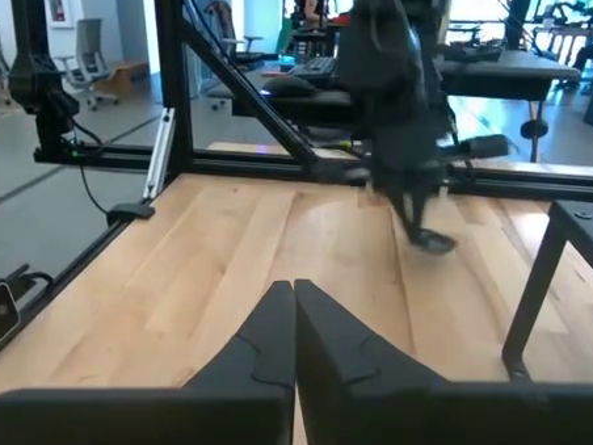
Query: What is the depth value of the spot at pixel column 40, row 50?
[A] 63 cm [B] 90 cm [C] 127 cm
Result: A
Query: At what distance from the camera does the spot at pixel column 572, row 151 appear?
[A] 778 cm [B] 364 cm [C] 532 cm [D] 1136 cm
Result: B
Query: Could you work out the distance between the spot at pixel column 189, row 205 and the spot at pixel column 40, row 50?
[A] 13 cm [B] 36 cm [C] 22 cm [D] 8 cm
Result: B
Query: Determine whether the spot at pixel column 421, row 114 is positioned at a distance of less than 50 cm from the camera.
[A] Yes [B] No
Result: A
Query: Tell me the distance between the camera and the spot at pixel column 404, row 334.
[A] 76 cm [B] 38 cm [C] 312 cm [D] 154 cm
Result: B
